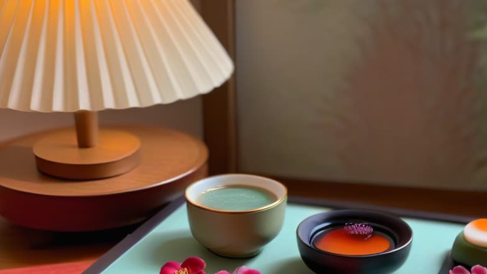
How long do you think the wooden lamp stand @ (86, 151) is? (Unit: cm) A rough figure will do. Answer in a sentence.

I'd put the wooden lamp stand @ (86, 151) at 9 cm.

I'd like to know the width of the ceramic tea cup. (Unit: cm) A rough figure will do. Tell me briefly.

Around 8 cm, I'd say.

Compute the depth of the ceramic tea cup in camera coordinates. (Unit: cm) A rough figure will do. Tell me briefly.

Looks like 87 cm.

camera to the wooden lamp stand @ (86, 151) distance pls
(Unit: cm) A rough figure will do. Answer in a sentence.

Its depth is about 101 cm.

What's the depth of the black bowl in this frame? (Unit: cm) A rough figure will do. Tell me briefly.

Around 83 cm.

